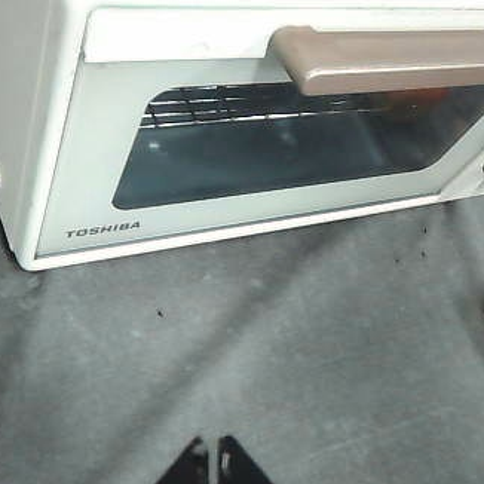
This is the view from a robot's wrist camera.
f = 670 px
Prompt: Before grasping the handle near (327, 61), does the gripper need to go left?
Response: no

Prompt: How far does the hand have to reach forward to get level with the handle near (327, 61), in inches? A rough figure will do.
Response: Roughly 6 in ahead of the tips.

